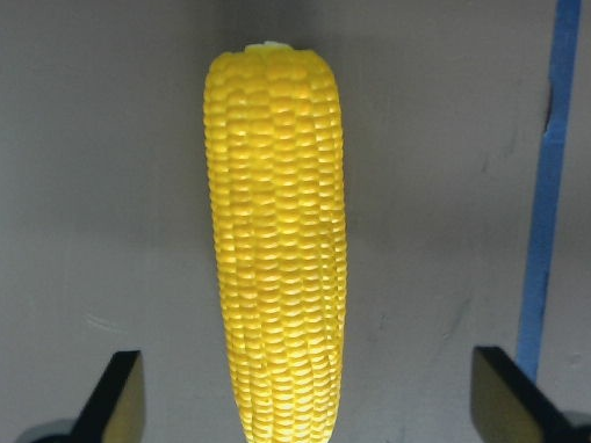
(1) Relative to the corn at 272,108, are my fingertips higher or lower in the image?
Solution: lower
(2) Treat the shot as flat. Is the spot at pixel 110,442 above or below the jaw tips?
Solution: below
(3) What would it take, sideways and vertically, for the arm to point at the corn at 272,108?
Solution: 0.9 cm to the left, 7.5 cm up
